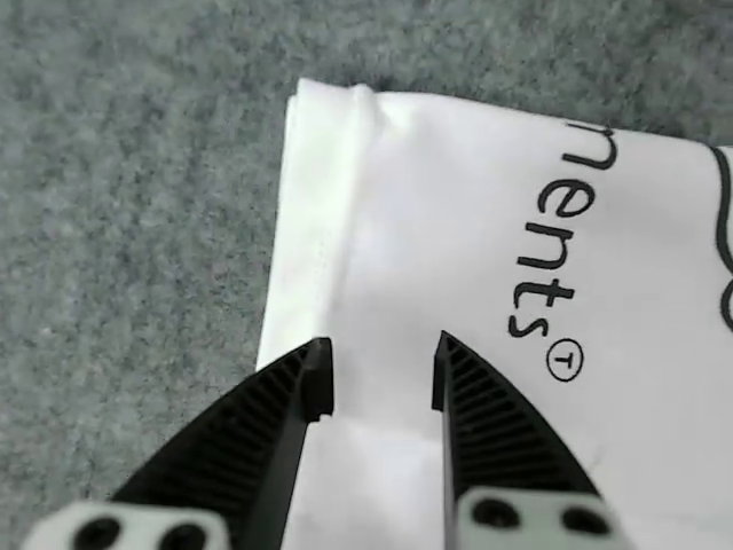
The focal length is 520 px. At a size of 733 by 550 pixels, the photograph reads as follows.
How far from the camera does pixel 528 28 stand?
0.13 m

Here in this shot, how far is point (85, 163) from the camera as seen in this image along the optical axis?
0.420 ft

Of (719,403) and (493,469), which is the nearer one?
(493,469)

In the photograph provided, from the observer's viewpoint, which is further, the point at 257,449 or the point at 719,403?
the point at 719,403

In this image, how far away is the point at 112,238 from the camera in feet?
0.43

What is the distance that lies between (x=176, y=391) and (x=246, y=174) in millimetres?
61

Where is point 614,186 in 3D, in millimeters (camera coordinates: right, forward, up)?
(64, 129, 21)

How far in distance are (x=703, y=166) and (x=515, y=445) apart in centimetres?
9.0

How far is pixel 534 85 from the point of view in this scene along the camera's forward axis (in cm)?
13.0

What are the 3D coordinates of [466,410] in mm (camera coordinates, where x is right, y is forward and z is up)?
(22, 99, -27)

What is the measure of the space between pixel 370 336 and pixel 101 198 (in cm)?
7.5

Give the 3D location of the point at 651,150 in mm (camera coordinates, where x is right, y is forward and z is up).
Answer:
(73, 129, 29)

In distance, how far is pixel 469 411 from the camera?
0.324 feet

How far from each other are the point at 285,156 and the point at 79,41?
0.05m

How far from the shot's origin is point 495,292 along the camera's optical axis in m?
0.13

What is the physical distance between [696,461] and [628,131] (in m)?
0.09

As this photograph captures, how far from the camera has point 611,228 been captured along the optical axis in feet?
0.43

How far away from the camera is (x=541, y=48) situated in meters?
0.13

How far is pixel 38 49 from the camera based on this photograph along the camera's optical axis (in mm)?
122

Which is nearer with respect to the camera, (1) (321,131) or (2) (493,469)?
(2) (493,469)

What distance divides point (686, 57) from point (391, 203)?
3.28 inches
